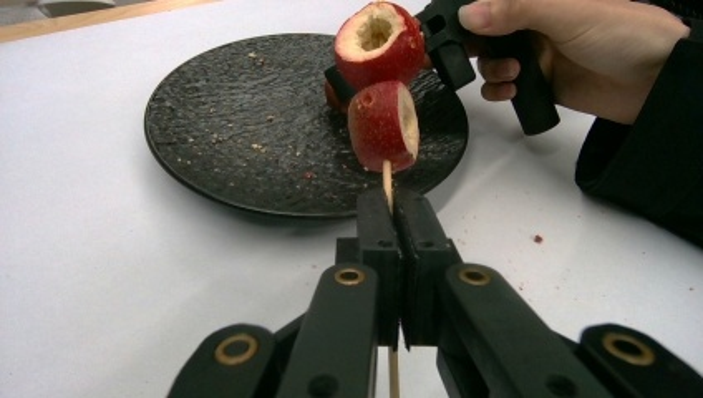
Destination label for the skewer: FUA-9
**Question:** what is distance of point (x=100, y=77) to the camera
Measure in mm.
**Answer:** 282

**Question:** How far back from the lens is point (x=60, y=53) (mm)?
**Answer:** 301

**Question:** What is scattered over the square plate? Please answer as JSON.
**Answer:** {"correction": "the plate is round, not square", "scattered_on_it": "small crumbs"}

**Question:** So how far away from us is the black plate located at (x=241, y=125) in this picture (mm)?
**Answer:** 235

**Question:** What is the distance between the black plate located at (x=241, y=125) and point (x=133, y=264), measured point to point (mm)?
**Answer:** 107

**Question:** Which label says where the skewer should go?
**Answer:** FUA-9

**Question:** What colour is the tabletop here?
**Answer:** The tabletop is white.

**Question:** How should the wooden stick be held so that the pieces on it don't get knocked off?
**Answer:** Grip it firmly but gently by the bare part below the pieces, and move it slowly.

